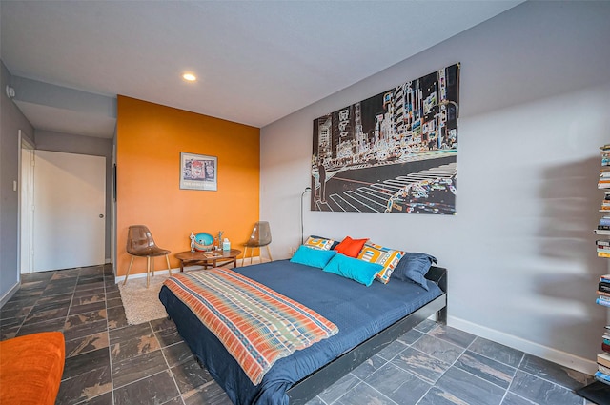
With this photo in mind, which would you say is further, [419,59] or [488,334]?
[419,59]

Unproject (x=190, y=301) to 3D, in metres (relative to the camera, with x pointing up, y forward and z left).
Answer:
(-0.78, 2.00, 0.90)

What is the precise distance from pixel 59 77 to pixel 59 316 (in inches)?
117

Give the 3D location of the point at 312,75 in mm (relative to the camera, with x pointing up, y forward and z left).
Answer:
(1636, 3281, -92)

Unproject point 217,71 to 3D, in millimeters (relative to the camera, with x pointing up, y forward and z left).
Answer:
(1629, 3172, 1088)

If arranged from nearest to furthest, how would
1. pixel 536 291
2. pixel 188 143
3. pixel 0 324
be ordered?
pixel 536 291
pixel 0 324
pixel 188 143

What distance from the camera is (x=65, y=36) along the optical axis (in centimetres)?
251

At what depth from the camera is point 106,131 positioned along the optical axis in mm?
4660

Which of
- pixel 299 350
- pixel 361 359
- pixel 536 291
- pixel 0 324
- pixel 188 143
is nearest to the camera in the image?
pixel 299 350

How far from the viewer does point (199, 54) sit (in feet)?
9.20

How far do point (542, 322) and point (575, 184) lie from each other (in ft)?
3.63

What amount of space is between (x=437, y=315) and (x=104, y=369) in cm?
297

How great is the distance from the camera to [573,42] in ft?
6.27

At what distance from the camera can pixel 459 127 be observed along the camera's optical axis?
2.49 meters

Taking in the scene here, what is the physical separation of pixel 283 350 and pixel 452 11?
2.92 meters

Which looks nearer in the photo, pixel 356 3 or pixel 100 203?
pixel 356 3

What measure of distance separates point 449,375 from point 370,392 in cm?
63

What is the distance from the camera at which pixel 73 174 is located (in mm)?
4715

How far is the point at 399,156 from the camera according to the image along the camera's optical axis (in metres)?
2.92

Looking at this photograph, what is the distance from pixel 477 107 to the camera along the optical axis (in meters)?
2.39

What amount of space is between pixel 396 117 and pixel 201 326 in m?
2.83

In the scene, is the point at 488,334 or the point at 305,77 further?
the point at 305,77

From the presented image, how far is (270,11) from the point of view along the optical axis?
7.21 feet
